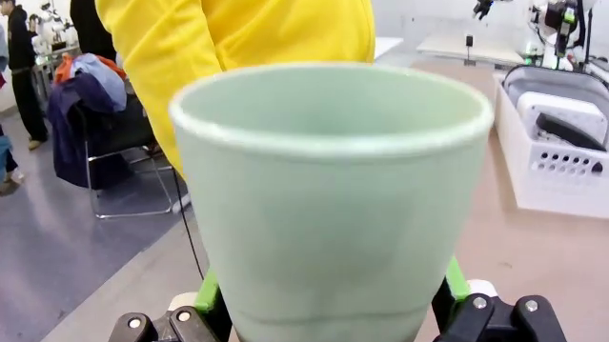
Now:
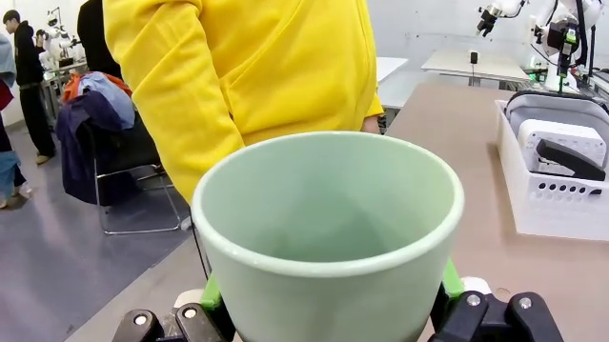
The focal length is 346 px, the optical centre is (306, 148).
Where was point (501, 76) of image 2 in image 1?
[497, 59]
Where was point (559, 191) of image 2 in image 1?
[562, 162]
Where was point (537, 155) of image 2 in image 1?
[536, 129]
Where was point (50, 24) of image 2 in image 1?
[42, 8]
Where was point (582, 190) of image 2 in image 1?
[586, 161]
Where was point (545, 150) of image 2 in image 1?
[545, 124]
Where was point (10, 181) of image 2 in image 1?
[2, 166]
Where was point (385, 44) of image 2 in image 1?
[381, 25]
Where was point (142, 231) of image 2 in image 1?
[134, 214]
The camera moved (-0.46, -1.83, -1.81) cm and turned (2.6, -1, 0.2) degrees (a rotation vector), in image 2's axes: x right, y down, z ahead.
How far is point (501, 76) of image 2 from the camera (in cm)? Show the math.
In image 1: (497, 59)
Lens distortion: too large to triangulate
Estimated depth ≈ 154.9 cm
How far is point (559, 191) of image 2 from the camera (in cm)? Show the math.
In image 1: (562, 162)
Lens distortion: too large to triangulate
Estimated depth ≈ 27.0 cm
